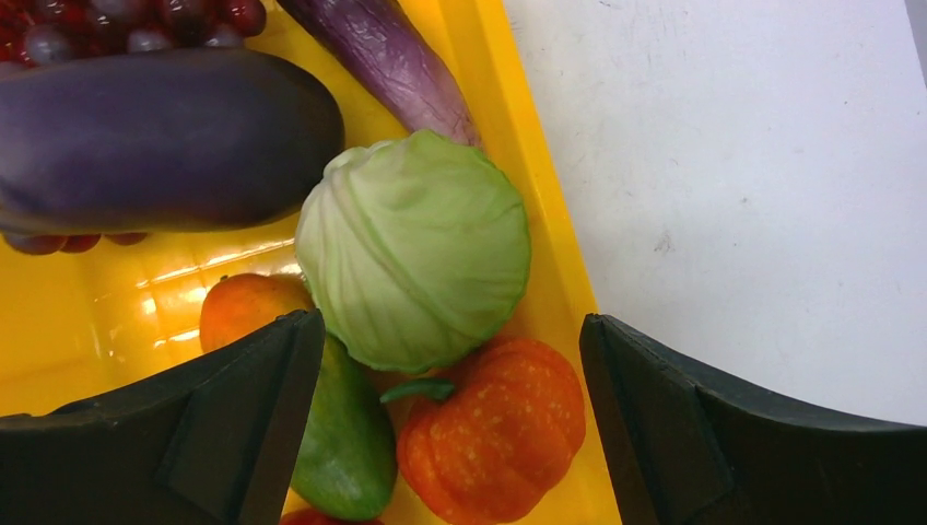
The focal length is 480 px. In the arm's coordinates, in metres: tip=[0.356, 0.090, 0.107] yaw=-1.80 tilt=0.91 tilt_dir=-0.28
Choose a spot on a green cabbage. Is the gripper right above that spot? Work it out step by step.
Green cabbage: pixel (413, 240)
Where the gripper would land: (447, 314)
Error right in the image ≈ -0.012 m
Error up in the image ≈ 0.026 m
Image right, in the arm's axes = (cos(yaw), sin(yaw)) = (cos(-1.80), sin(-1.80)) = (-0.227, -0.974)
Image up, in the arm's axes = (-sin(yaw), cos(yaw)) = (0.974, -0.227)
Move = error right * image right + error up * image up = -0.012 * (-0.227, -0.974) + 0.026 * (0.974, -0.227) = (0.028, 0.006) m
New position = tip + move = (0.356, 0.090) + (0.028, 0.006) = (0.384, 0.096) m
Length of the move = sqrt(0.028^2 + 0.006^2) = 0.029 m
Lined up (within 0.02 m)? 0.029 >= 0.02, so no
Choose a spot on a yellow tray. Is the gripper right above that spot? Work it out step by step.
Yellow tray: pixel (97, 319)
Where the gripper would land: (447, 314)
Error right in the image ≈ -0.171 m
Error up in the image ≈ -0.008 m
Image right, in the arm's axes = (cos(yaw), sin(yaw)) = (cos(-1.80), sin(-1.80)) = (-0.227, -0.974)
Image up, in the arm's axes = (-sin(yaw), cos(yaw)) = (0.974, -0.227)
Move = error right * image right + error up * image up = -0.171 * (-0.227, -0.974) + (-0.008) * (0.974, -0.227) = (0.031, 0.168) m
New position = tip + move = (0.356, 0.090) + (0.031, 0.168) = (0.387, 0.258) m
Length of the move = sqrt(0.031^2 + 0.168^2) = 0.171 m
Lined up (within 0.02 m)? 0.171 >= 0.02, so no
